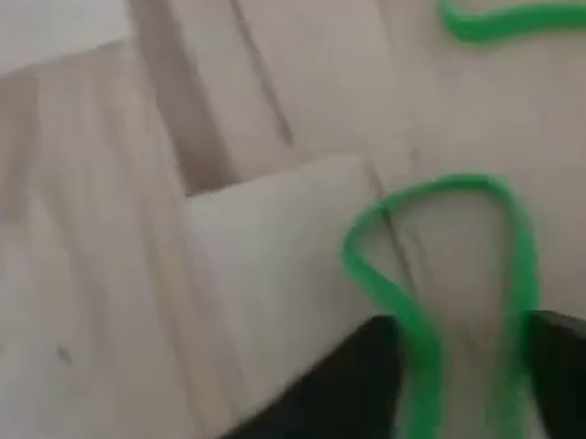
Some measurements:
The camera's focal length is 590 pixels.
<question>Estimate the distance from the camera to point (498, 60). In centimetres, please. Round it. Number only.</question>
<answer>10</answer>
<question>In three-dimensional space, how far apart are point (33, 365) and point (389, 278) (centimetres)? Round it. Number only.</question>
<answer>6</answer>
<question>Along the viewing direction, how far away is point (86, 372) (centimetres)? Round it. Number only.</question>
<answer>11</answer>
<question>camera to point (236, 26) distance pls
In centimetres, please. Round it. Number only.</question>
<answer>10</answer>
<question>From where this photo was taken, how far away is point (389, 278) (centimetres)? Round it. Number only.</question>
<answer>10</answer>
<question>How far is point (443, 20) from me, looking through this camera (centimetres)? Round it. Number only.</question>
<answer>10</answer>
